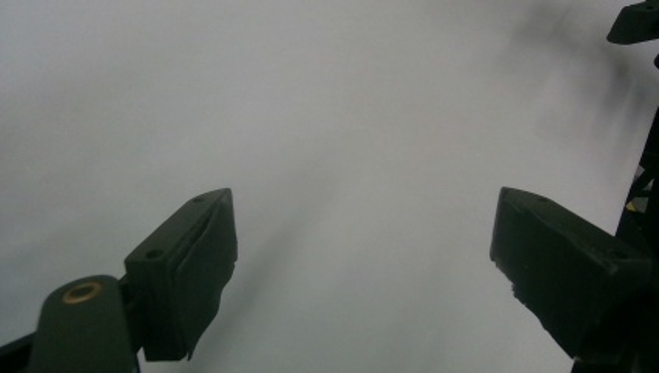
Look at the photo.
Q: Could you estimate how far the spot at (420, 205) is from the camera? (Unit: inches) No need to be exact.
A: Roughly 7 in
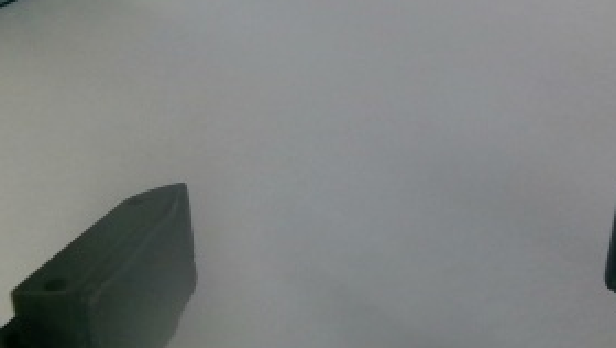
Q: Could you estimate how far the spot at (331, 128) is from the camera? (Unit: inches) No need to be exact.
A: Roughly 8 in
